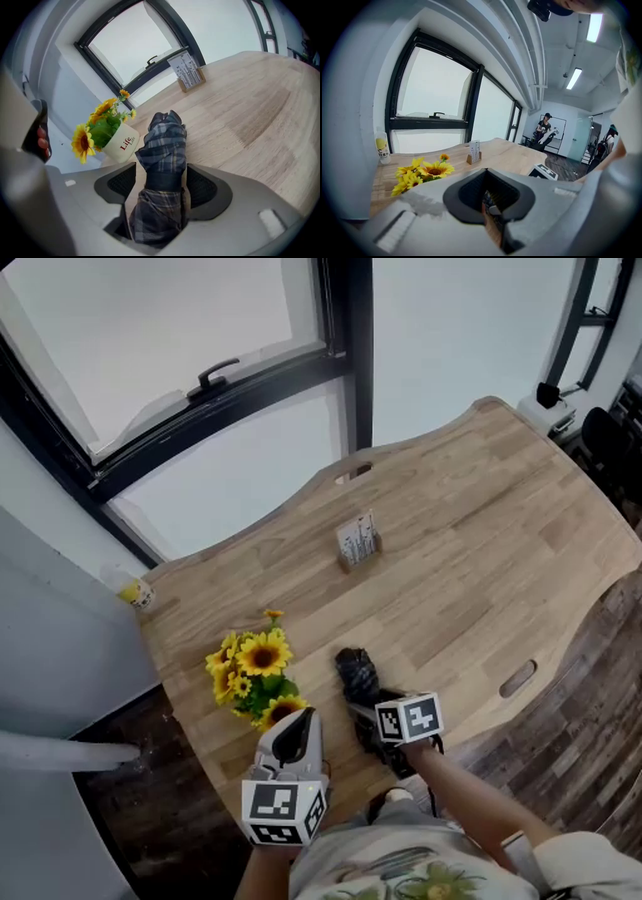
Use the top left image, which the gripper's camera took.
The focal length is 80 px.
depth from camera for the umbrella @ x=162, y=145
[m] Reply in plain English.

It's roughly 0.090 m from the lens.

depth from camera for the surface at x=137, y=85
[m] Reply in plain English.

It's roughly 0.707 m from the lens.

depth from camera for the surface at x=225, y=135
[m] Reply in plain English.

It's roughly 0.103 m from the lens.

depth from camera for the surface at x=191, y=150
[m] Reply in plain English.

It's roughly 0.125 m from the lens.

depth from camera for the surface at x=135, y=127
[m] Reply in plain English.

It's roughly 0.331 m from the lens.

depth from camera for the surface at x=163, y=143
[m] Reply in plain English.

It's roughly 0.091 m from the lens.

